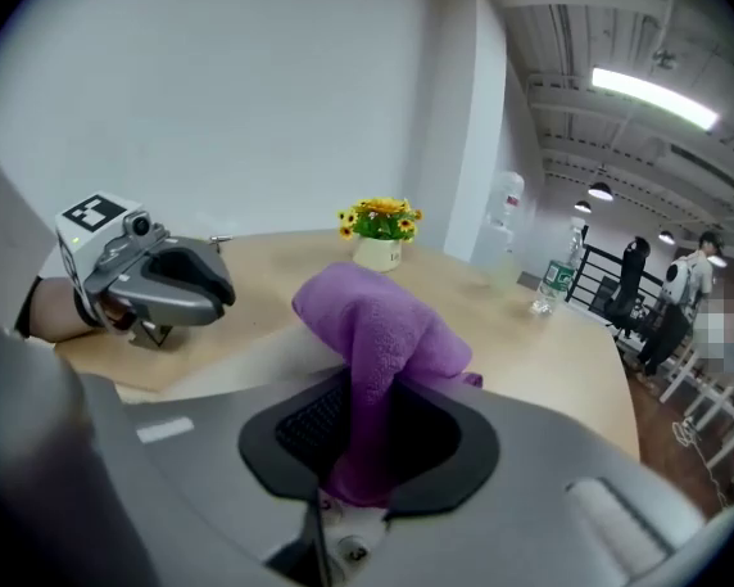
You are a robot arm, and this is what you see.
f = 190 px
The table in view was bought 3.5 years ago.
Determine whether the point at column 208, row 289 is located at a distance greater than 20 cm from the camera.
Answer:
no
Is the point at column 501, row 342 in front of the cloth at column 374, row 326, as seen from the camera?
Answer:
no
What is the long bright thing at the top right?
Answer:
It is a ceiling light.
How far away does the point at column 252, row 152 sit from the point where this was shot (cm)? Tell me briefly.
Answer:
Close to 48.7 cm.
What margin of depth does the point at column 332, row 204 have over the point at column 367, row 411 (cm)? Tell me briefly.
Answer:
The point at column 332, row 204 is 67.7 cm farther back.
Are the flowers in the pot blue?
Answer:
No, the flowers in the pot are yellow.
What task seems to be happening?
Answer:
A gripper is picking up or handling a piece of fabric at a table.
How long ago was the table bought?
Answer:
3.5 years ago
